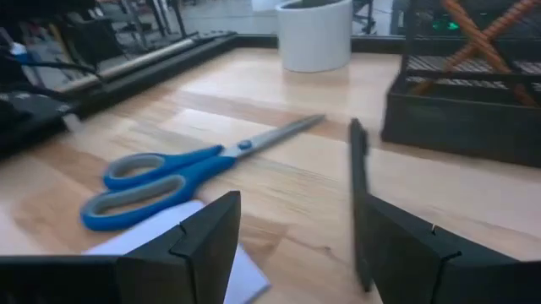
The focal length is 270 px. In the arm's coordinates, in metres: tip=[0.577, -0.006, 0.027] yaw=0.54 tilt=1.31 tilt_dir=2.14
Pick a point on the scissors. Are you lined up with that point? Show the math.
Scissors: at (179, 172)
Going straight down, the gripper lands at: (303, 261)
Error right in the picture: about -0.079 m
Error up in the picture: about 0.070 m
Picture right, in the arm's axes = (cos(yaw), sin(yaw)) = (cos(0.54), sin(0.54)) = (0.858, 0.514)
Picture up, in the arm's axes = (-sin(yaw), cos(yaw)) = (-0.514, 0.858)
Move = error right * picture right + error up * picture up = -0.079 * (0.858, 0.514) + 0.070 * (-0.514, 0.858) = (-0.104, 0.019) m
Goal = tip + move = (0.577, -0.006) + (-0.104, 0.019) = (0.473, 0.013) m
Distance to move = sqrt((-0.104)^2 + 0.019^2) = 0.106 m
Lined up (within 0.02 m)? 0.106 >= 0.02, so no
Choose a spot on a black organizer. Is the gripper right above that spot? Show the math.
Black organizer: at (467, 117)
Going straight down, the gripper lands at: (303, 261)
Error right in the picture: about 0.112 m
Error up in the picture: about 0.074 m
Picture right, in the arm's axes = (cos(yaw), sin(yaw)) = (cos(0.54), sin(0.54)) = (0.858, 0.514)
Picture up, in the arm's axes = (-sin(yaw), cos(yaw)) = (-0.514, 0.858)
Move = error right * picture right + error up * picture up = 0.112 * (0.858, 0.514) + 0.074 * (-0.514, 0.858) = (0.058, 0.121) m
Goal = tip + move = (0.577, -0.006) + (0.058, 0.121) = (0.635, 0.115) m
Distance to move = sqrt(0.058^2 + 0.121^2) = 0.134 m
Lined up (within 0.02 m)? 0.134 >= 0.02, so no
